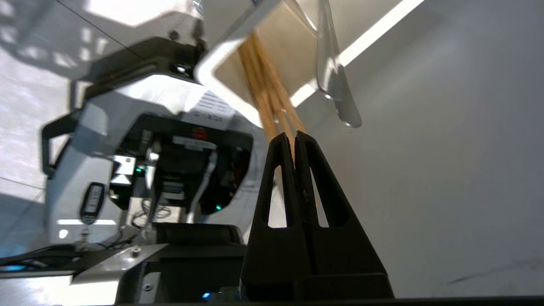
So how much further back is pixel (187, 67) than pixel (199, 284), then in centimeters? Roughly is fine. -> 20
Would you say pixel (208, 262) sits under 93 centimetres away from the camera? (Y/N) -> Y.
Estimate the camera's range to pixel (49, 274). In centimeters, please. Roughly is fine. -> 31
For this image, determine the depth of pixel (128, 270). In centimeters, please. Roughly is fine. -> 36
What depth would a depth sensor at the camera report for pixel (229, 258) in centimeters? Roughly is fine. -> 43
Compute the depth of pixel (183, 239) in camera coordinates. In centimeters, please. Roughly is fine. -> 49
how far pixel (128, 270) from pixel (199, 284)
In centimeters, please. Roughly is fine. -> 10
